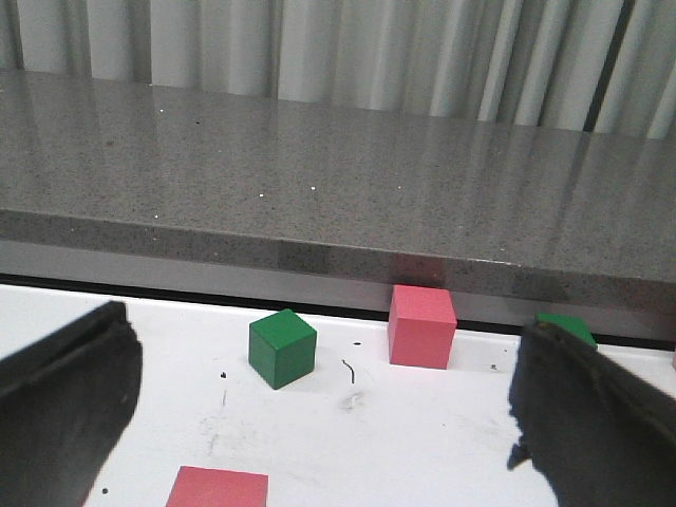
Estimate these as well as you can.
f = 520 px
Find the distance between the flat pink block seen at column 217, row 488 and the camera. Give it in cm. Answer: around 33.2 cm
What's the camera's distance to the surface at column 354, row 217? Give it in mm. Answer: around 628 mm
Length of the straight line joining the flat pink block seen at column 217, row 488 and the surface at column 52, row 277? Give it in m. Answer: around 0.395 m
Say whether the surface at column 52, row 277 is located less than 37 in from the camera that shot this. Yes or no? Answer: yes
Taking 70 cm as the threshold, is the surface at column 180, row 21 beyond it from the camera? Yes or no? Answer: yes
